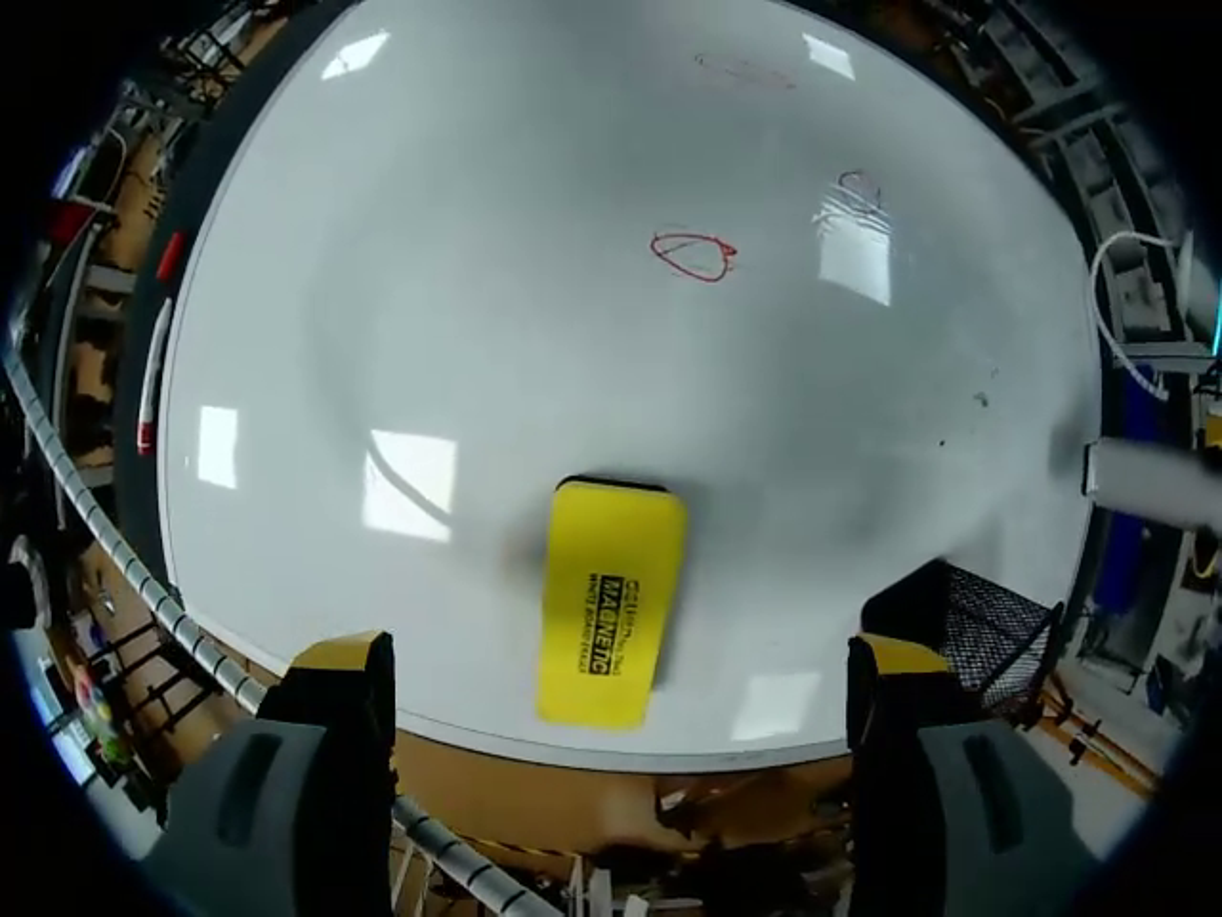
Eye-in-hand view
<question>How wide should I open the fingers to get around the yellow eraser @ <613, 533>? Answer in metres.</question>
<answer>0.049 metres</answer>
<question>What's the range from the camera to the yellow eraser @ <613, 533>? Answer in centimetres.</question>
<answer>14.4 centimetres</answer>
